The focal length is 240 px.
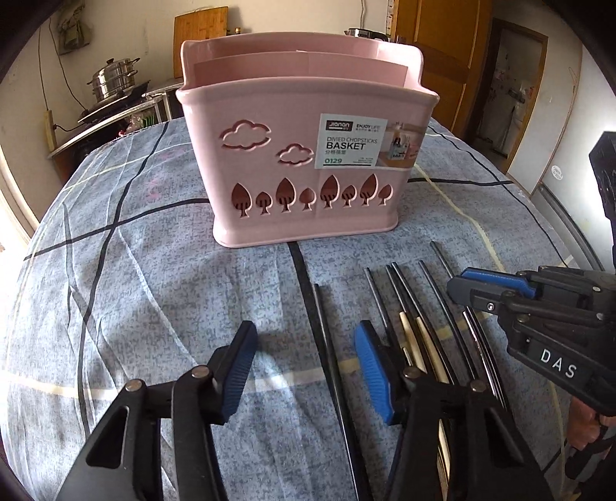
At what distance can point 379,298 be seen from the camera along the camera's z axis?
136mm

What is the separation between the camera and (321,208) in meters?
0.155

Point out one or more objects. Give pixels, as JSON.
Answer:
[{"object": "steamer pot", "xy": [112, 78]}]

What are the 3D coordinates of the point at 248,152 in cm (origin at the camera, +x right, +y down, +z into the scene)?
(-2.9, -5.9, 11.2)

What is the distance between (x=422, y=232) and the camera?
0.566 feet

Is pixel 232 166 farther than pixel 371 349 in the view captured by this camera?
Yes

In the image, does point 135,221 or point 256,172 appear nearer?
point 256,172

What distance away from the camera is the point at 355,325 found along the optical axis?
0.127 metres

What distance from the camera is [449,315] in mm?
129

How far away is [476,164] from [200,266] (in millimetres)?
394

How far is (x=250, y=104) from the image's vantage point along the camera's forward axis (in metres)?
0.090

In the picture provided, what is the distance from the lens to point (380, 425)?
9.3 centimetres

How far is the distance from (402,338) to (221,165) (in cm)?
13.9

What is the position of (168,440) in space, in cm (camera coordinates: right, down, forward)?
(-7.0, 9.0, 8.1)

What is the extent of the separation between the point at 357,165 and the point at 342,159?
0.036 ft

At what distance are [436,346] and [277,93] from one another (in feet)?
0.516

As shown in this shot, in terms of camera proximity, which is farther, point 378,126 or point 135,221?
point 135,221

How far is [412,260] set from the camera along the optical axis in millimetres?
156
